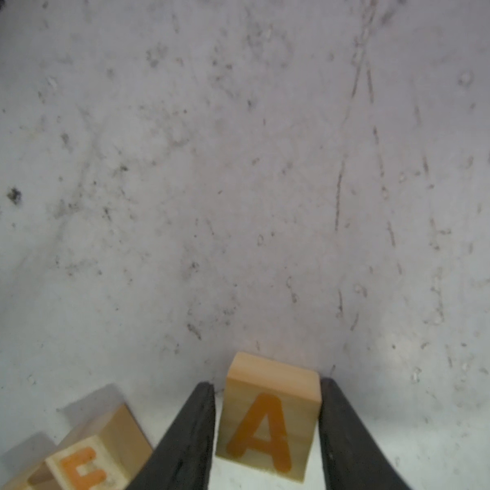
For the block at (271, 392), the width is 2.9 cm.
